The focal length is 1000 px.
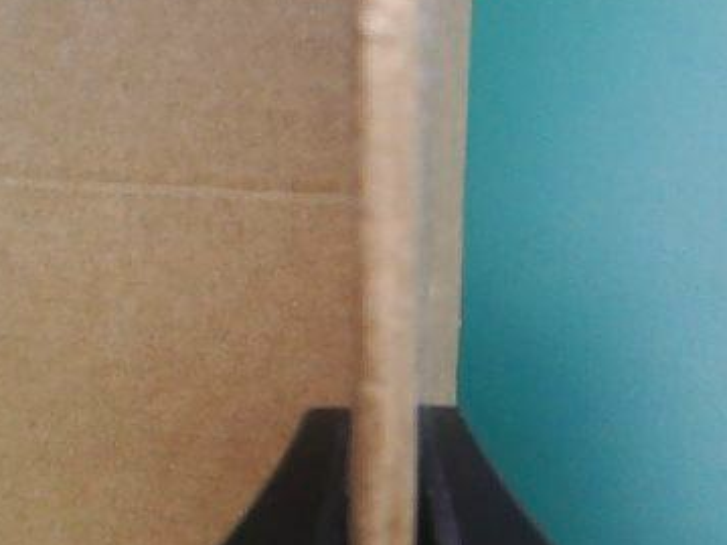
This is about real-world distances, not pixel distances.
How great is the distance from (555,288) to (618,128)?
7.0cm

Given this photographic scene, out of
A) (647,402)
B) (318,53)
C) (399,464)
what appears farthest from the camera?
(647,402)

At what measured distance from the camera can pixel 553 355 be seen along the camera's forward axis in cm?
38.3

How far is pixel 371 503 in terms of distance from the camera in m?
0.09

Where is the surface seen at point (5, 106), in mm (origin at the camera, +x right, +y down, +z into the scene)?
(-66, -31, 184)

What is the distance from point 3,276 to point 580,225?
0.25 m

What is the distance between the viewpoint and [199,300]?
0.623 feet

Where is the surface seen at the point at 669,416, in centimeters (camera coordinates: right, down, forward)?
(11.1, 5.2, 36.6)

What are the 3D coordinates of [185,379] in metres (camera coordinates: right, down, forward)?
(-0.034, 0.020, 0.193)

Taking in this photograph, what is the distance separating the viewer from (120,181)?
186 mm

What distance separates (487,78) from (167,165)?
26.1 centimetres

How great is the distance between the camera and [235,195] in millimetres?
186

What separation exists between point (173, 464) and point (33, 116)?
0.07 meters

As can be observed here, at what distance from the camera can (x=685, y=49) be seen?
399 mm

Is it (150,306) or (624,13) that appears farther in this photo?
(624,13)

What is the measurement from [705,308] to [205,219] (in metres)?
0.24

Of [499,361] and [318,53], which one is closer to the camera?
[318,53]

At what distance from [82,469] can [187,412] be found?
2.3 centimetres

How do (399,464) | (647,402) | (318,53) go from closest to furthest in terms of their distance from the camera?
(399,464) → (318,53) → (647,402)

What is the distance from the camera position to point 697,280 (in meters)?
0.37

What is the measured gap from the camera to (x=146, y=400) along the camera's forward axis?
194mm

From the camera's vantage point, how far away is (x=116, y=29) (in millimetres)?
181

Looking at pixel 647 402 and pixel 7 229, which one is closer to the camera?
pixel 7 229
